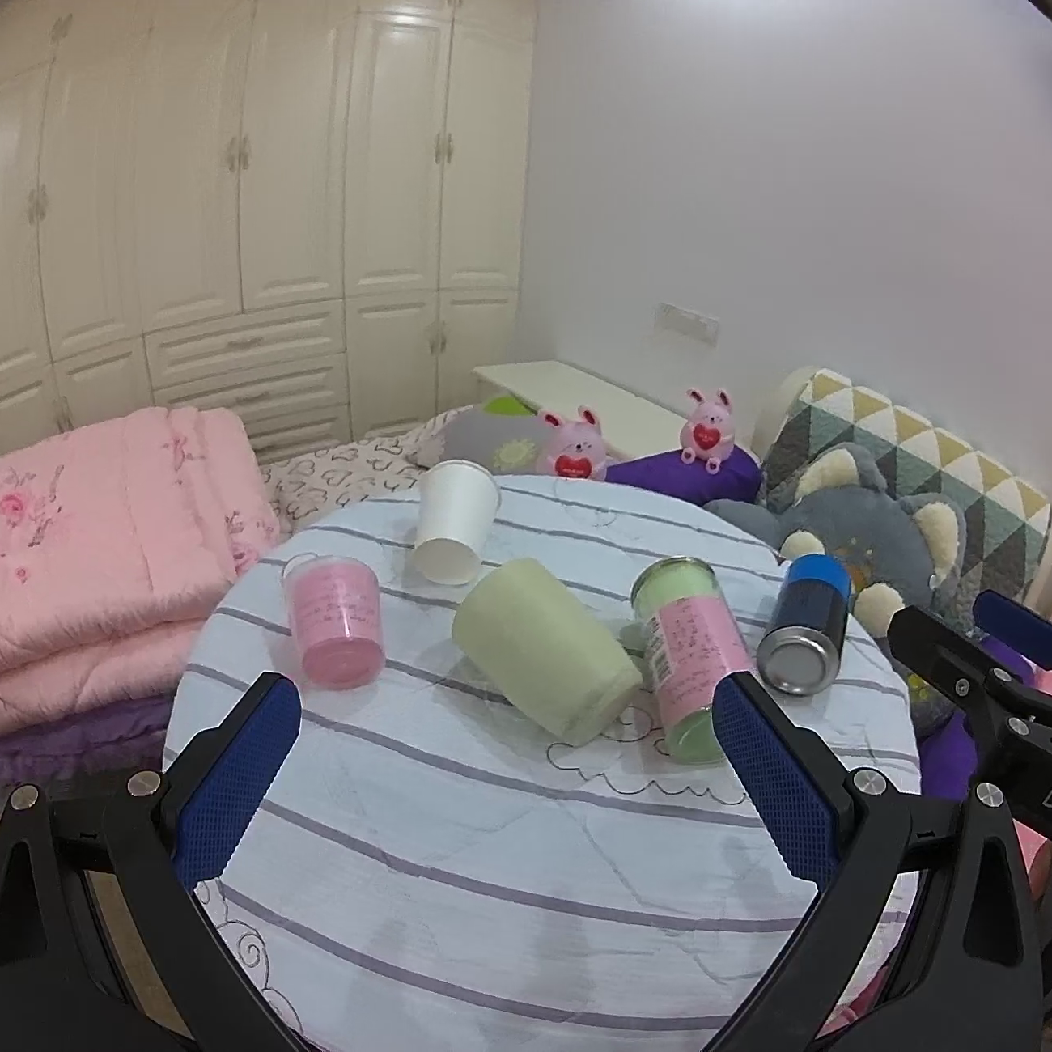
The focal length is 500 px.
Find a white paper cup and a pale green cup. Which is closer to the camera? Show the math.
White paper cup: pixel (454, 523), depth ≈ 38.4 cm
Pale green cup: pixel (545, 660), depth ≈ 27.1 cm
Compare the depths: 27.1 < 38.4
Closer: pale green cup
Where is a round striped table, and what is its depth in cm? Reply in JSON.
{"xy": [482, 875], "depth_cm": 20.9}
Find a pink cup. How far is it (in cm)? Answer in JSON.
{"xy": [337, 624], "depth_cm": 28.7}
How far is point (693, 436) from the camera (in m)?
0.95
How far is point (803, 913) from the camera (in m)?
0.17
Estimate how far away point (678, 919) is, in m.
0.18
